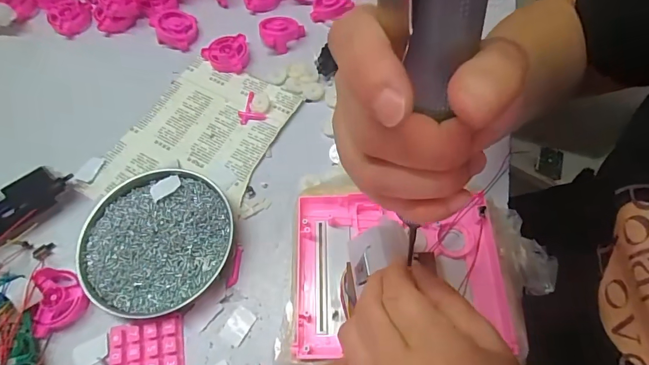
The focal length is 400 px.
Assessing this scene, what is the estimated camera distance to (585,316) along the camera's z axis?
0.384 m

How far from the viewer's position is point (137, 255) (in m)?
0.358

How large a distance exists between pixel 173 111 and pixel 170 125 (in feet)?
0.060

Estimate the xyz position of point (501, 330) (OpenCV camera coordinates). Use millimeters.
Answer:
(135, 112, 301)

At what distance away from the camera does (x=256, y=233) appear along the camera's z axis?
379 millimetres

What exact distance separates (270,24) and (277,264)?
0.291m

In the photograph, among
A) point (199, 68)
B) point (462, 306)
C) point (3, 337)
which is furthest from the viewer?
point (199, 68)

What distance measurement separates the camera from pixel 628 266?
0.233m

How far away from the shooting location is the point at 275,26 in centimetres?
47.5

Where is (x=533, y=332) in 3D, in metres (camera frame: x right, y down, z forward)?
(0.210, 0.151, 0.399)

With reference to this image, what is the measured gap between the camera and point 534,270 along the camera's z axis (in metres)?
0.334

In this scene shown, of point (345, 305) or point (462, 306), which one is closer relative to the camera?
point (462, 306)

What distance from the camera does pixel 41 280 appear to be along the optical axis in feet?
1.140

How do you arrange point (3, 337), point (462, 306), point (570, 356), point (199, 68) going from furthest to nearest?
point (199, 68), point (570, 356), point (3, 337), point (462, 306)

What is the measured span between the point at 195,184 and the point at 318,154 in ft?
0.416

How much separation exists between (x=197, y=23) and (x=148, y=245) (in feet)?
0.979

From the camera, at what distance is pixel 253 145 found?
421mm

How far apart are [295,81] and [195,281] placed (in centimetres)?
24.3

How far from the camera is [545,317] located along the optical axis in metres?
0.401

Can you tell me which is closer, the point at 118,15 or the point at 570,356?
the point at 570,356

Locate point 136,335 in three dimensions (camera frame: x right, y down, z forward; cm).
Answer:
(-15.6, 12.7, 33.0)

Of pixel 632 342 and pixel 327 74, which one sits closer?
pixel 632 342

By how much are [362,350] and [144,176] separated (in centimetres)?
27.5
